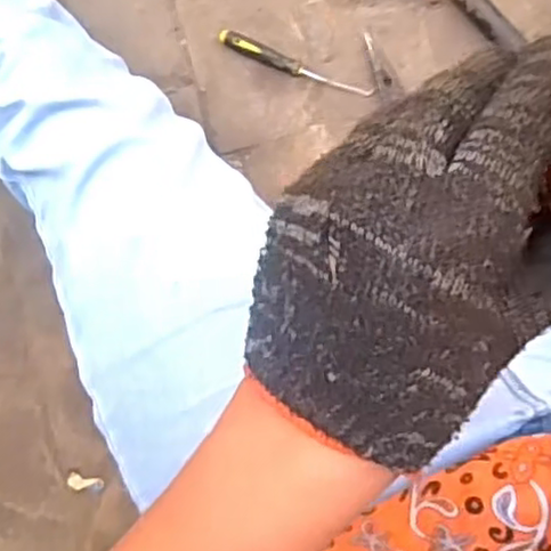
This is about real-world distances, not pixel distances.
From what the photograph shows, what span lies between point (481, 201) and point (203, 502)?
5.36 inches

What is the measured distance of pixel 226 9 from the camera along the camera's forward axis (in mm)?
761

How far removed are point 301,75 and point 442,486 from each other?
479 millimetres

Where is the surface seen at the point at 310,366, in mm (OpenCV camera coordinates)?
(10, 26, 228)

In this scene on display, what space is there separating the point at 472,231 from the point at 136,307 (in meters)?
0.320

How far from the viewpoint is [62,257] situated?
1.708 feet

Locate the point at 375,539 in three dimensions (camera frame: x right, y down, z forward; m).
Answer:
(0.048, 0.127, 0.385)

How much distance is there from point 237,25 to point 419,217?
0.607 meters

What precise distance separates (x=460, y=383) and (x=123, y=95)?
1.295 ft

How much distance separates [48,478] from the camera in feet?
2.673

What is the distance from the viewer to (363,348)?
21.8cm

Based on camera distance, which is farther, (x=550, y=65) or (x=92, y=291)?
(x=92, y=291)

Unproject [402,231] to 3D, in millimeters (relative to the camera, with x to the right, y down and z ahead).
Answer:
(34, -12, 207)

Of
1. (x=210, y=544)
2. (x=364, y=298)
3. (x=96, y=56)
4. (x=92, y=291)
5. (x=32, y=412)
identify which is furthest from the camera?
(x=32, y=412)

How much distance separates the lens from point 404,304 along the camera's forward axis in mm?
209

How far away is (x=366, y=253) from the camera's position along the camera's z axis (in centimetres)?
21.1

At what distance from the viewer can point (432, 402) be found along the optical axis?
0.734ft

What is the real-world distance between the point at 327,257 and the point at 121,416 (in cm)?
31.7

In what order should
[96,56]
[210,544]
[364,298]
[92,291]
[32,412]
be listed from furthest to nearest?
[32,412] > [96,56] > [92,291] > [210,544] > [364,298]

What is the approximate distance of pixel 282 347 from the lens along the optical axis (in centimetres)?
23.8

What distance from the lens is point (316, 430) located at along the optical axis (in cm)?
23.1

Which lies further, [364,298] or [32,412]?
[32,412]
